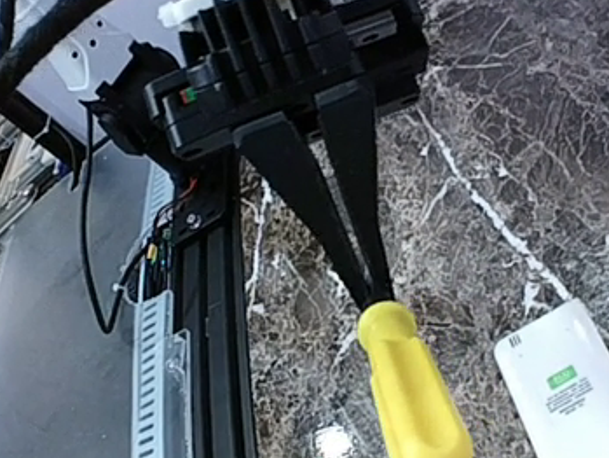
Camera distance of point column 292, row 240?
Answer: ~18.6 in
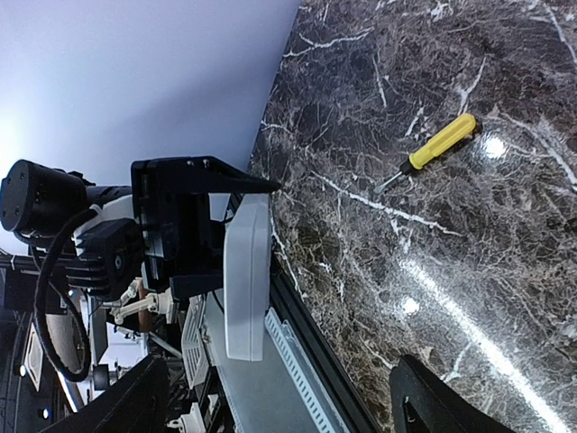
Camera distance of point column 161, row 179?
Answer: ~7.8 in
